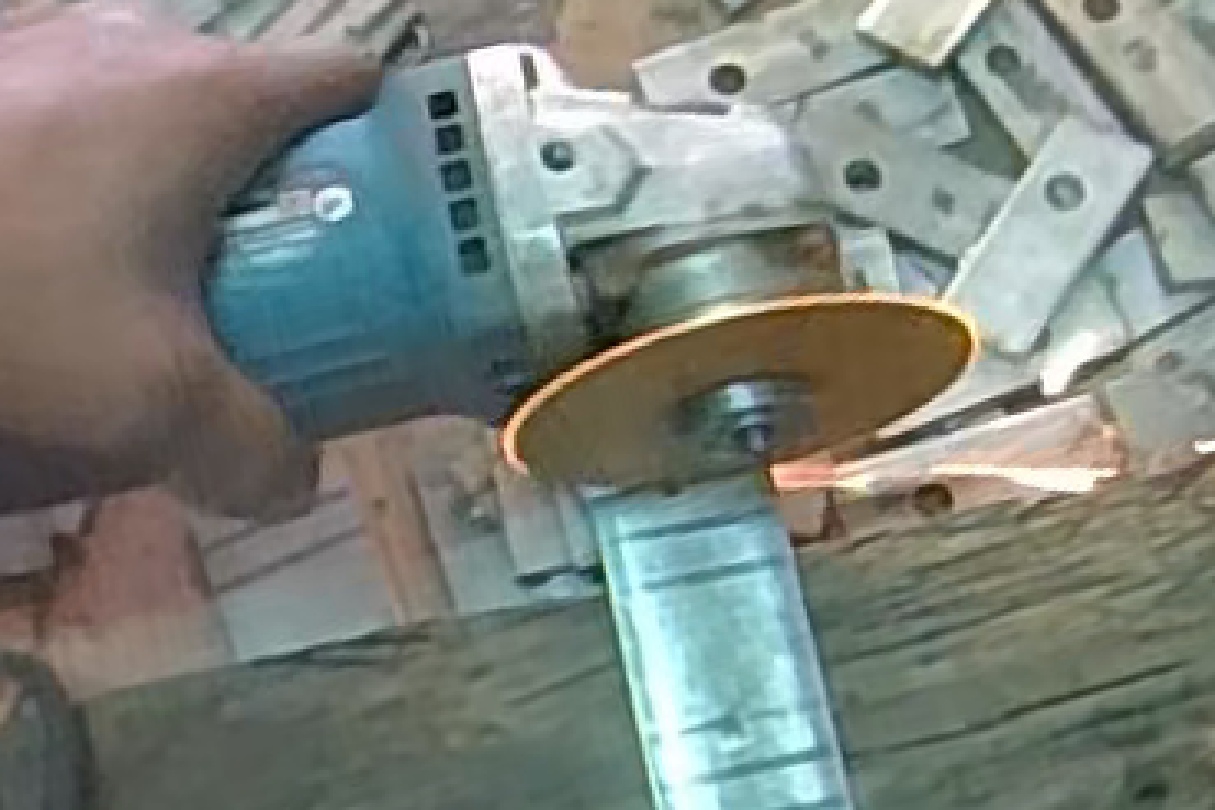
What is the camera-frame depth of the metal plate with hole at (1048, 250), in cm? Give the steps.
Opposite edges: (1128, 135), (983, 344)
True size parallel to the image plane ≈ 6.1 cm
Apparent size = √((1128 - 983)² + (344 - 135)²) = 254 px
Focal length ≈ 2040 px
Depth = focal length · true size / apparent size = 2040 · 6.1 / 254 = 49.0 cm
